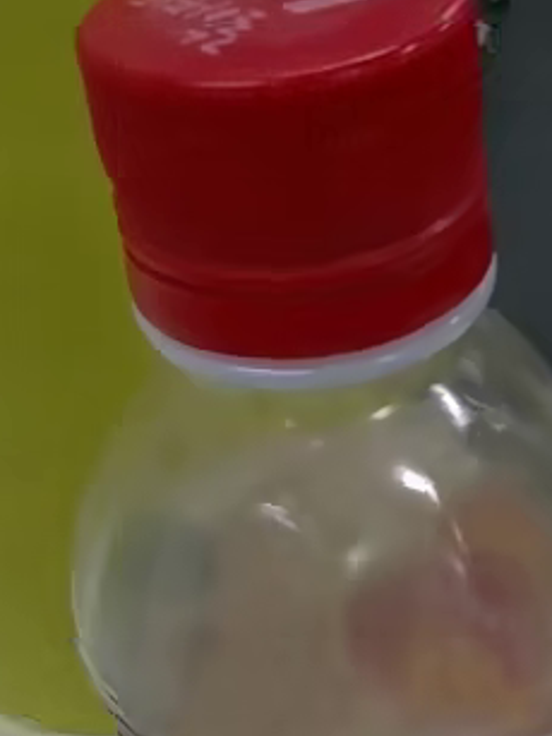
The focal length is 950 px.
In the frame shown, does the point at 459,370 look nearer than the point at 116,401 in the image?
Yes

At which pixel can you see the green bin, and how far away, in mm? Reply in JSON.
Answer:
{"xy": [27, 195], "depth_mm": 146}

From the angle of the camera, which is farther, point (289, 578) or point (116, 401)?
point (116, 401)

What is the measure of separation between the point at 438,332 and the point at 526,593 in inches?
1.07

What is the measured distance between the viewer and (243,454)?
3.30 inches

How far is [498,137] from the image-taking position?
204.9 centimetres

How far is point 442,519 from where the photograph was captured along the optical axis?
0.08 meters

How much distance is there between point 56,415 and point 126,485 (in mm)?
82

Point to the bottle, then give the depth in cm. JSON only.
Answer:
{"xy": [361, 677], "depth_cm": 8.4}

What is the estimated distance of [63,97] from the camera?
0.452 ft

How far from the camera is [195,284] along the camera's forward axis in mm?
75

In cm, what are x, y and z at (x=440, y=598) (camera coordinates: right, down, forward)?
(1.5, 2.1, 8.3)

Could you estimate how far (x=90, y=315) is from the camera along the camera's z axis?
0.16 meters

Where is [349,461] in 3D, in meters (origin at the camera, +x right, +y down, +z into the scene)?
(0.006, 0.008, 0.081)

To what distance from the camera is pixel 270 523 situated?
8.3 cm

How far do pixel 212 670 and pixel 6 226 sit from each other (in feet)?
0.28

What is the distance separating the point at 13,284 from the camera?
0.509ft

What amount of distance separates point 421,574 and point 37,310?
96mm

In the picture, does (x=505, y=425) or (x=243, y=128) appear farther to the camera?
(x=505, y=425)
